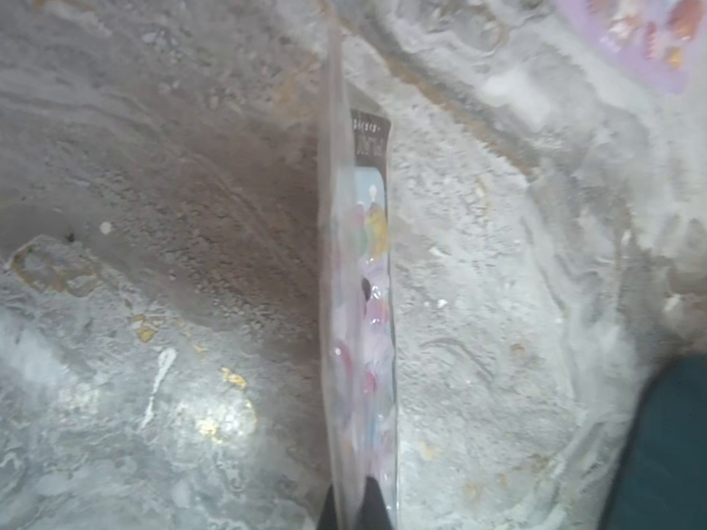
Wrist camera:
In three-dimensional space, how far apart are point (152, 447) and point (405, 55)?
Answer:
6.1 inches
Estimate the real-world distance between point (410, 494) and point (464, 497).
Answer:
1.3 inches
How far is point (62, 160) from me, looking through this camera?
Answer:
4.3 inches
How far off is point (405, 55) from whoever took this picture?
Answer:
5.5 inches
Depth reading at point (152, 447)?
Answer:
5.3 inches
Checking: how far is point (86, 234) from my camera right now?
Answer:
4.5 inches
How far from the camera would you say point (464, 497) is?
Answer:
7.7 inches
